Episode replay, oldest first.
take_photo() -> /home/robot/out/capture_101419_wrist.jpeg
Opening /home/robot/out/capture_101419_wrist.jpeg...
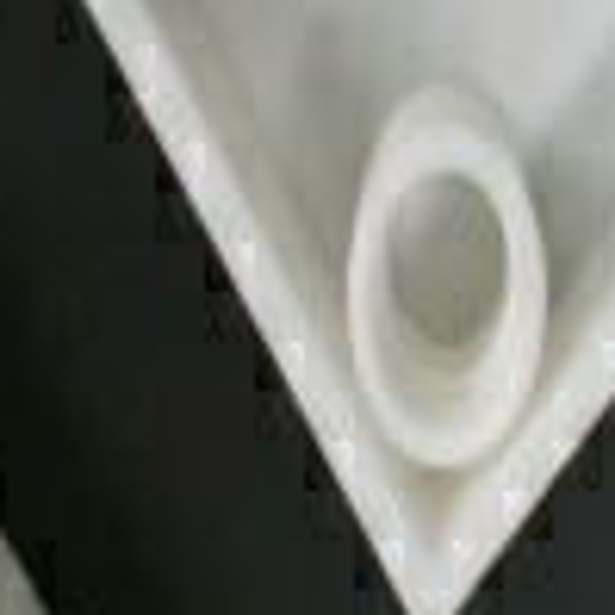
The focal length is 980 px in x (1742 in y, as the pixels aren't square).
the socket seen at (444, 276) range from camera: 18.5 cm
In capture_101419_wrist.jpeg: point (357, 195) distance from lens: 18.3 cm
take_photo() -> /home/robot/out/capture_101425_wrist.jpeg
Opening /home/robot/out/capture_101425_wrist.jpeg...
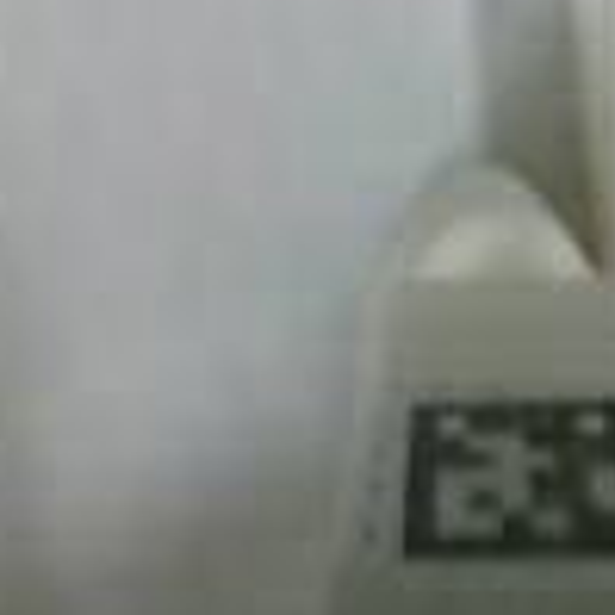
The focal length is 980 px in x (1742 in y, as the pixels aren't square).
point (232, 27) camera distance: 14.6 cm
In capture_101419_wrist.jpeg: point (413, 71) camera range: 17.9 cm
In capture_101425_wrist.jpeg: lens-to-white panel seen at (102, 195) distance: 15.0 cm
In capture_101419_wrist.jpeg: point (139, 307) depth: 19.2 cm
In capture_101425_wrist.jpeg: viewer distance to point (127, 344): 15.2 cm
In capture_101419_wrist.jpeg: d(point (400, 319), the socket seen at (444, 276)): 1.0 cm
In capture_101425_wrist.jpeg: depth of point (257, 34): 14.6 cm
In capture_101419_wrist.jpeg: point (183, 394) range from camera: 19.4 cm
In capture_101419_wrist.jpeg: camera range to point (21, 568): 20.1 cm
